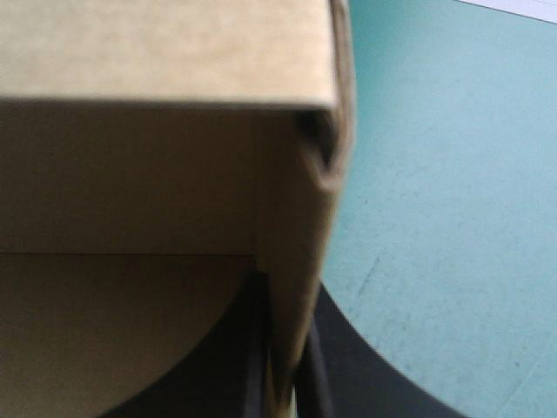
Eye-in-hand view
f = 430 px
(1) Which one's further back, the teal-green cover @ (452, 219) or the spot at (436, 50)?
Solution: the spot at (436, 50)
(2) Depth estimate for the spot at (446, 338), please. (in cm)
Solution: 21.1 cm
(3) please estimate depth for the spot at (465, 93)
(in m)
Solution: 0.315 m
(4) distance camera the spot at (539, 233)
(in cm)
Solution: 24.7 cm
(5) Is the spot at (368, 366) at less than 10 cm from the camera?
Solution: yes
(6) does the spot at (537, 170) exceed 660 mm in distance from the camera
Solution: no
